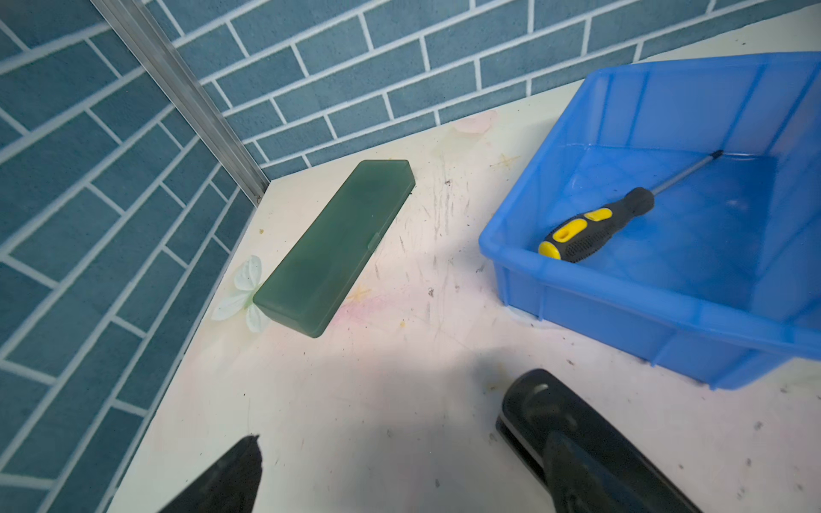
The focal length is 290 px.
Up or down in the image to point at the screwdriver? up
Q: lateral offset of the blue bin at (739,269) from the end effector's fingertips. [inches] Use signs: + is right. +7.7
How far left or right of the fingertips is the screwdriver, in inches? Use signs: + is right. +4.7
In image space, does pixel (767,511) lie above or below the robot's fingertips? below
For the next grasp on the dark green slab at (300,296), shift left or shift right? left
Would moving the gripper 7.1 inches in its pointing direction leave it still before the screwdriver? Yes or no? no
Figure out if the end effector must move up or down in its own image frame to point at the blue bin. up
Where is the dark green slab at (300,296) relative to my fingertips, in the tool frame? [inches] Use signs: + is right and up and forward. (-3.2, -1.3, +5.6)
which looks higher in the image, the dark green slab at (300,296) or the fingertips the dark green slab at (300,296)
